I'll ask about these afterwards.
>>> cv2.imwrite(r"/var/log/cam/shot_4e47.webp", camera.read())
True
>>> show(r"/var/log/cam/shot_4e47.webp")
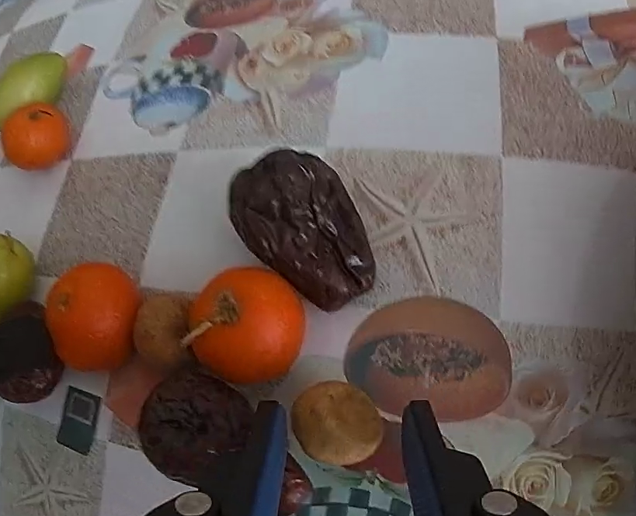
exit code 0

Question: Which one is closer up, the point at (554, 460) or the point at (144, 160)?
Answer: point at (554, 460)

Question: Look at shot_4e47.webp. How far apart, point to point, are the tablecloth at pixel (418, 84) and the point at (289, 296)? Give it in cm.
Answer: 10.1

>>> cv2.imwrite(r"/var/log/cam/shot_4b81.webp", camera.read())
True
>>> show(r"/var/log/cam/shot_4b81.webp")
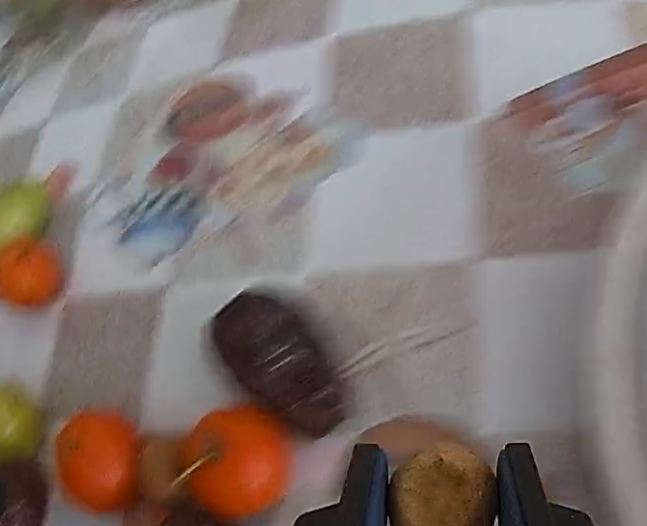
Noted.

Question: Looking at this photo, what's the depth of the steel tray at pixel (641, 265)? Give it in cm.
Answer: 14.8

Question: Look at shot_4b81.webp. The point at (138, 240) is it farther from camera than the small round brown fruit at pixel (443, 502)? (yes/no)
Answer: Yes.

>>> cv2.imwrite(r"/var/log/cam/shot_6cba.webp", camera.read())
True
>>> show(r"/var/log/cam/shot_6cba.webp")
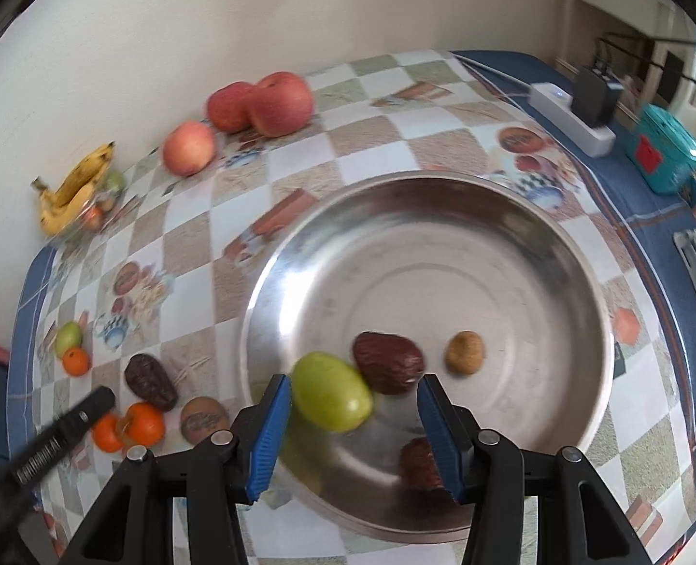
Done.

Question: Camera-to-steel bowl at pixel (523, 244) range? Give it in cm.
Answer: 17.8

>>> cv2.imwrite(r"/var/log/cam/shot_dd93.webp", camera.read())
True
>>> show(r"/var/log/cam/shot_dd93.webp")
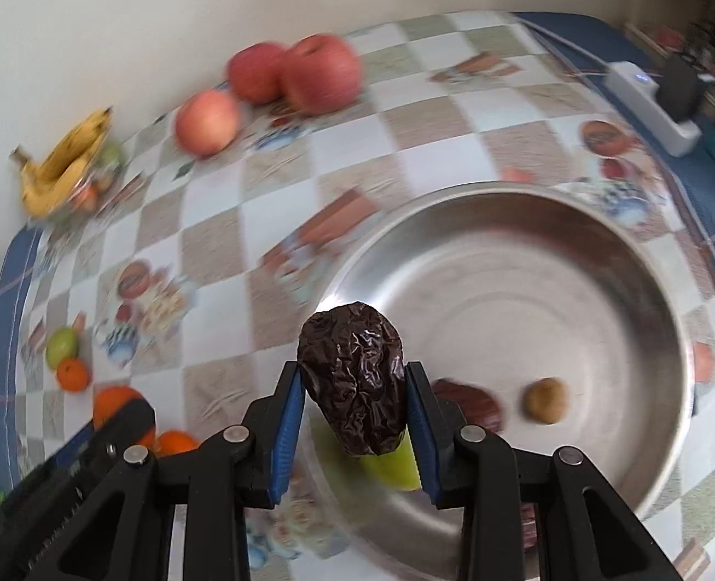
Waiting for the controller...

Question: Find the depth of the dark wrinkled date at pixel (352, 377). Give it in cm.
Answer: 10.5

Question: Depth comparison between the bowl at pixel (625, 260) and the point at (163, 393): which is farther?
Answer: point at (163, 393)

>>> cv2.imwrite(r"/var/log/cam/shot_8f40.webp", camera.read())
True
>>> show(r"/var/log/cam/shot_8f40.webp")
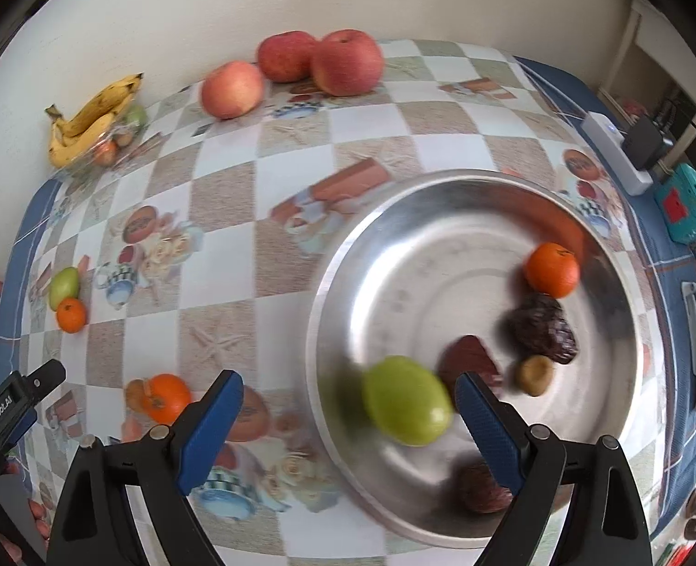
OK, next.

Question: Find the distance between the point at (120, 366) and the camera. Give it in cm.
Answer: 17.1

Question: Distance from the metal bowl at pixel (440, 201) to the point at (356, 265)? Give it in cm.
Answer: 7.0

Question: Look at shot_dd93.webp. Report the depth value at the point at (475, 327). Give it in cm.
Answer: 18.8

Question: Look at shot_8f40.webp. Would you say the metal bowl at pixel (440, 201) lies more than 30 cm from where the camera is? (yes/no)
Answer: No.

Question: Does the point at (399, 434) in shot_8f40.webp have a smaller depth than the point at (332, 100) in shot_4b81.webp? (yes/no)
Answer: Yes.

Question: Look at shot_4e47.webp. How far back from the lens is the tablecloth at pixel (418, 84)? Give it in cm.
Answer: 17.6

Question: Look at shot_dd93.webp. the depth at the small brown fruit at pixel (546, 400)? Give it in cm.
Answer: 14.6

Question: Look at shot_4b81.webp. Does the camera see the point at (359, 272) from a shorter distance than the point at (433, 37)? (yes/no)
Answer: Yes.

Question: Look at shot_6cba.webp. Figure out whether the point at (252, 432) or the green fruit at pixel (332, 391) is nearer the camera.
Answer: point at (252, 432)

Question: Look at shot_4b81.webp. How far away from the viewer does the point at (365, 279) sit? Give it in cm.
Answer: 21.1

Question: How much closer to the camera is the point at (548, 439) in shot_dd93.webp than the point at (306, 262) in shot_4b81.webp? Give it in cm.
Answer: 7.1

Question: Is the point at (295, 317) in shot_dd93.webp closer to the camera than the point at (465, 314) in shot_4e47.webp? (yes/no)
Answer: No.

